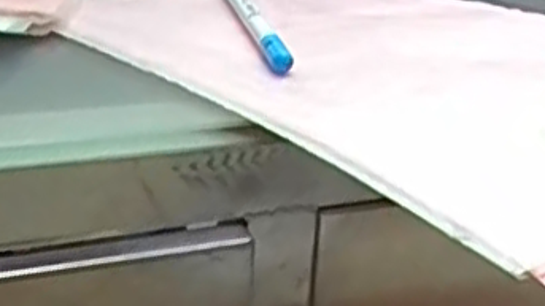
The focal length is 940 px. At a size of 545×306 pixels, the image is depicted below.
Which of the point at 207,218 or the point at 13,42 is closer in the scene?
the point at 207,218

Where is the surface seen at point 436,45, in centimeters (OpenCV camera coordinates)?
(7.5, -4.9, 42.9)

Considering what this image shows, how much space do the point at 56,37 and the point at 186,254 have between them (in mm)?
136

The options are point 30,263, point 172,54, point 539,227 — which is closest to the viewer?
point 539,227

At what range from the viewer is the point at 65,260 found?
32.3 centimetres

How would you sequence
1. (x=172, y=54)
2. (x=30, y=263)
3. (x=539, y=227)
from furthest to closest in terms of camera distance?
(x=172, y=54), (x=30, y=263), (x=539, y=227)

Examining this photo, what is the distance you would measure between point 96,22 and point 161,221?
5.55 inches

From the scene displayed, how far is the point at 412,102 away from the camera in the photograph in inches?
14.17

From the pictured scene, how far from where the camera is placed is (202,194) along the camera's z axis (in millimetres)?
341

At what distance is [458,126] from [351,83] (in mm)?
51

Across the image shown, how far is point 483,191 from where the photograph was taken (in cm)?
30.3

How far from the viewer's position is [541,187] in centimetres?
30.8

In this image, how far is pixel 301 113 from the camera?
345mm

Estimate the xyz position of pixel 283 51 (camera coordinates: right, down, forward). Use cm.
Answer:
(0.5, -4.1, 38.3)

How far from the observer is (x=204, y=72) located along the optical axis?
14.93 inches

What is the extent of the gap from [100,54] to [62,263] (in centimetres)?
11.5

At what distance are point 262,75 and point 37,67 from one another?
0.333 feet

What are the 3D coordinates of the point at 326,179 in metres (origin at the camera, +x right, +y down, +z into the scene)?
(0.021, 0.010, 0.359)

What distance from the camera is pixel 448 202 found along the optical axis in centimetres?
29.2

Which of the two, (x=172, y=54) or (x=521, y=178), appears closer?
(x=521, y=178)

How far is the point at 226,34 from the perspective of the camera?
16.99 inches

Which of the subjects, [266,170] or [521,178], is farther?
[266,170]
